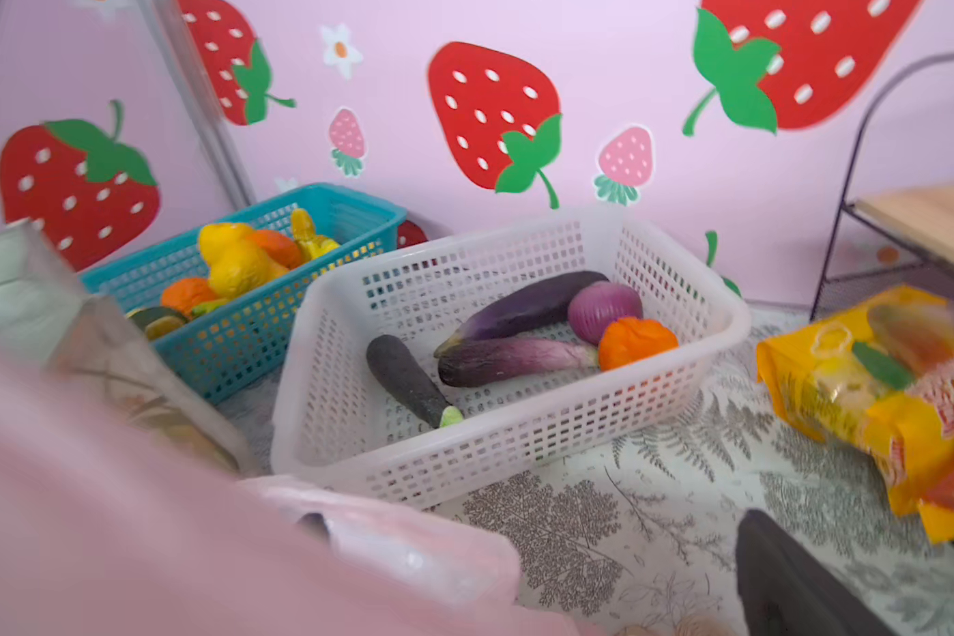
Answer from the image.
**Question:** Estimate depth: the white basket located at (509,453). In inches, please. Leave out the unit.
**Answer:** 13.3

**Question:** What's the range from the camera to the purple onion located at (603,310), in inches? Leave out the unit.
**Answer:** 17.3

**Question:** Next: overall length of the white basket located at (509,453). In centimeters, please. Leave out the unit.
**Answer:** 34.9

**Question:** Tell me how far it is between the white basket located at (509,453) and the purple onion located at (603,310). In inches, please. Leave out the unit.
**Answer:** 6.3

